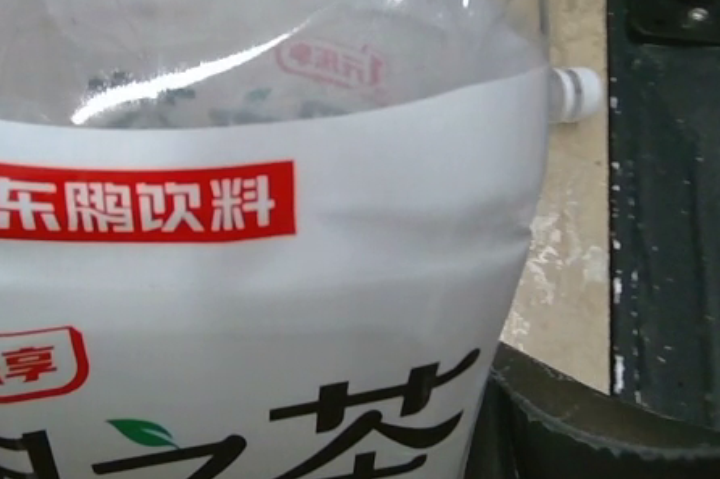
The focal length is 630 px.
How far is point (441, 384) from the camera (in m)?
0.063
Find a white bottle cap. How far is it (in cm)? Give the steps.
Location: (581, 87)
Edges: (578, 68), (578, 121)
Apparent span = 121 - 68 = 53 px
True span ≈ 2.9 cm
Distance = focal length · true span / apparent span = 630 · 2.9 / 53 = 34.5 cm
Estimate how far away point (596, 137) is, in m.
0.361
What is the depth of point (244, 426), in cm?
6.2
